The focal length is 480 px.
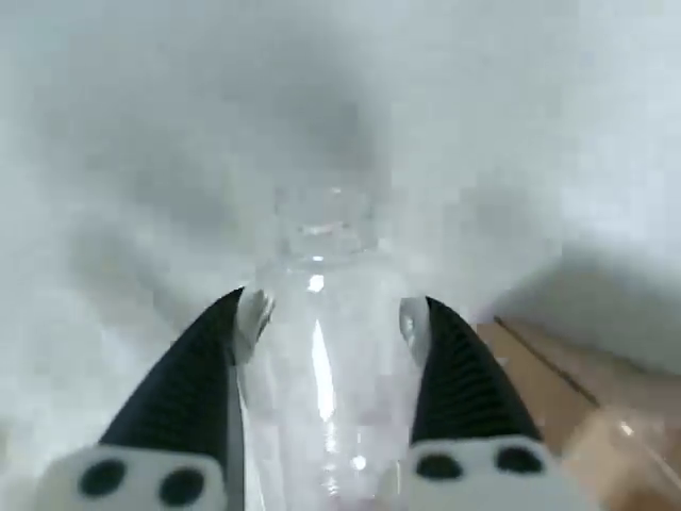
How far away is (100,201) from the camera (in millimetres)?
125

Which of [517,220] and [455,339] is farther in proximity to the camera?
[517,220]

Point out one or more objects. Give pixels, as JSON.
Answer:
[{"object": "cardboard box", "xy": [548, 389]}, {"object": "clear bottle", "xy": [325, 374]}]

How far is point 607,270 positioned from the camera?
178 mm

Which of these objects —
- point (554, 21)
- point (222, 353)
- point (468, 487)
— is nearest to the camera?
point (468, 487)

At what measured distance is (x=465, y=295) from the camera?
164 millimetres

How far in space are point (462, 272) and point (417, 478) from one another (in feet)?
0.307

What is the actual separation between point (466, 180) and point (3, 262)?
13.0cm

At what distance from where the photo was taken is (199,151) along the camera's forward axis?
0.128m

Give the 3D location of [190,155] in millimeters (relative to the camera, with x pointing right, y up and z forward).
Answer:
(-43, 27, 128)

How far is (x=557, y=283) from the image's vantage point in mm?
173

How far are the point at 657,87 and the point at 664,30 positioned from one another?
18 millimetres

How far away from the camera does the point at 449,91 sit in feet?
0.451

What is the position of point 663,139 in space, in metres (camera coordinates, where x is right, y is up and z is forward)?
(0.107, 0.040, 0.165)

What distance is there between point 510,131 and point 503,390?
0.085 metres

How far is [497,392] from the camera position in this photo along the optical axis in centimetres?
9.5

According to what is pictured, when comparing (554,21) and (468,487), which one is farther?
(554,21)

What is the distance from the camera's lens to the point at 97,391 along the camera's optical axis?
145 millimetres
